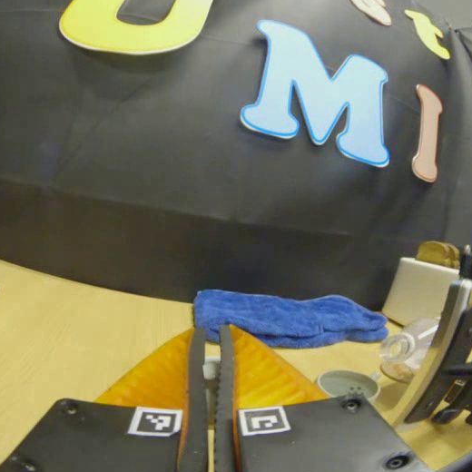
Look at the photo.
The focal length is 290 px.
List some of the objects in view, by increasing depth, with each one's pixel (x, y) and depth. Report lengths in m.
- blue towel: [277, 321]; 0.409 m
- white box: [418, 290]; 0.469 m
- blue letter M: [293, 63]; 0.551 m

